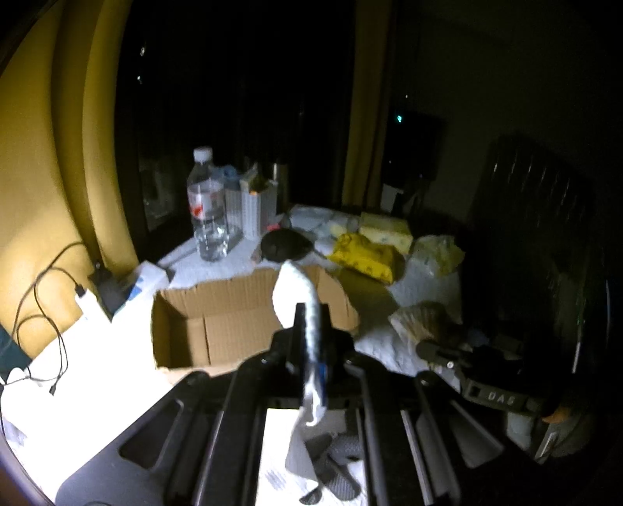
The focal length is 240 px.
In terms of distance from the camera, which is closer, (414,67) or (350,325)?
(350,325)

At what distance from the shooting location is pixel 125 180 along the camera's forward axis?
321 mm

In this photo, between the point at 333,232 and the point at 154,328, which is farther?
the point at 333,232

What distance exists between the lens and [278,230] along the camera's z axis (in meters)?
0.490

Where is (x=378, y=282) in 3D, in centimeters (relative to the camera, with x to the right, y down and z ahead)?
(13.8, 6.4, 46.6)

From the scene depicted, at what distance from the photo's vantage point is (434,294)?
0.452 meters

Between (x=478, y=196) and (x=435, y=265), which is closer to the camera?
(x=435, y=265)

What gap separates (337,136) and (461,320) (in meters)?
0.739

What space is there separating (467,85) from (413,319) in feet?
7.709

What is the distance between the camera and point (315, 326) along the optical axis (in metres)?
0.104

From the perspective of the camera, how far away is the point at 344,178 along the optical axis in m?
0.875

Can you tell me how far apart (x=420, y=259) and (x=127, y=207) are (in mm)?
633

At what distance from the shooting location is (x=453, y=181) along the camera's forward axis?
1.798 m

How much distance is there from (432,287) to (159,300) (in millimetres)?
511

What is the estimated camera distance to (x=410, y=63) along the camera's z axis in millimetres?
1425

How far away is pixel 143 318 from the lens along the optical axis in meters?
0.311

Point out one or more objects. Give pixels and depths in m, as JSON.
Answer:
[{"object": "box", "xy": [234, 311], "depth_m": 0.355}]

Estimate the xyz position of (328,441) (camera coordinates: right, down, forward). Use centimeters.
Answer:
(2.0, 20.7, 19.8)
